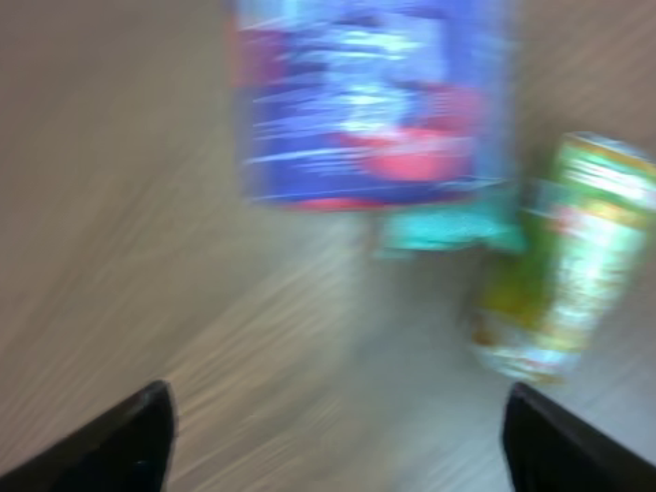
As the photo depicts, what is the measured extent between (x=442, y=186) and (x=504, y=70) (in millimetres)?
113

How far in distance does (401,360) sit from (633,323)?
0.478ft

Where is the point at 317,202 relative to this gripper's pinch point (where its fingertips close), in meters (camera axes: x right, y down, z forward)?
(-0.007, -0.056, 0.130)

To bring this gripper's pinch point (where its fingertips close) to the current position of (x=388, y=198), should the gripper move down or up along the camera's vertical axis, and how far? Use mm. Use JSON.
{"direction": "up", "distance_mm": 57}

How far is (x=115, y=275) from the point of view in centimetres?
32.3

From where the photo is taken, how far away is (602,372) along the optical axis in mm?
276

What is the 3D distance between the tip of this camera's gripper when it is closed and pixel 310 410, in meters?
0.23

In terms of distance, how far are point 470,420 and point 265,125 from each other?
22.9 cm

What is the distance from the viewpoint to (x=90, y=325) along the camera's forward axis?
1.088 feet

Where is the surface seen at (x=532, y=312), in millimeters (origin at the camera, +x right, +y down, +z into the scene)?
(112, 36, 241)

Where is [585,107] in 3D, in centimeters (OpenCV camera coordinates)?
(15.3, -8.2, 25.8)

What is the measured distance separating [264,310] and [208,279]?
1.78 inches

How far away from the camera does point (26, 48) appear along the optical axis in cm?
31.3

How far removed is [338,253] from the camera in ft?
0.96

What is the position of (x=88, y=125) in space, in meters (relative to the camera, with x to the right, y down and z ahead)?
(-0.168, -0.085, 0.312)

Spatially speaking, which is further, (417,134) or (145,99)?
(145,99)

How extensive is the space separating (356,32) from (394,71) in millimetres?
26

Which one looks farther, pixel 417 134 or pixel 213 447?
pixel 213 447

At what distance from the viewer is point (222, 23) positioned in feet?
0.94

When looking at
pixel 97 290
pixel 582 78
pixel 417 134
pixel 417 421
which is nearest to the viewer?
pixel 417 134

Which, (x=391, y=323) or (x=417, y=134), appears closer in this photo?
(x=417, y=134)

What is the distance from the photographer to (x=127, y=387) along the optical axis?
1.093 ft

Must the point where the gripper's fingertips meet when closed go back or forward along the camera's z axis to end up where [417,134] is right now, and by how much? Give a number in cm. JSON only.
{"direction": "forward", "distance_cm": 10.0}

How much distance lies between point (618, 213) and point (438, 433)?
0.587 ft

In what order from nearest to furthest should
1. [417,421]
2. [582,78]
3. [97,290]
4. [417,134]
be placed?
[417,134]
[582,78]
[417,421]
[97,290]

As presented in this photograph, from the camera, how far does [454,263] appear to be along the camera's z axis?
282mm

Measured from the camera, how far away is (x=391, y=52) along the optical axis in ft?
0.64
